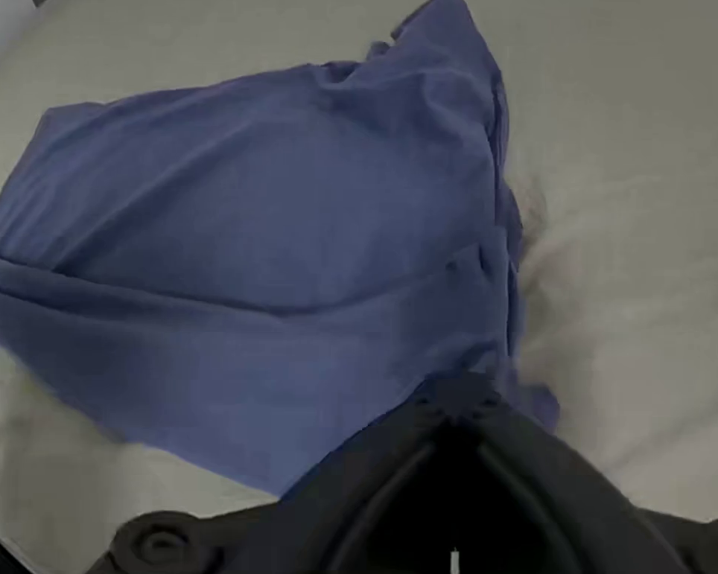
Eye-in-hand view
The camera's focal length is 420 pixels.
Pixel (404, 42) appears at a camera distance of 31.5 cm.
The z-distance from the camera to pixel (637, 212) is 25.8 cm.
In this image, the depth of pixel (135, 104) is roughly 42.8 cm.
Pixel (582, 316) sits 24.1 cm from the camera.
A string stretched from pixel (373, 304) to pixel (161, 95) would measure 36.4 cm.
